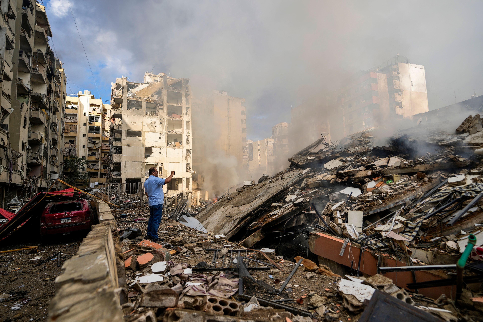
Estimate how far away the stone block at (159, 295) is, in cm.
207.8
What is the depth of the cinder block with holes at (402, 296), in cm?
236.1
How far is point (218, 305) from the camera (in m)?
2.107
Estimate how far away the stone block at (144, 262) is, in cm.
330.7
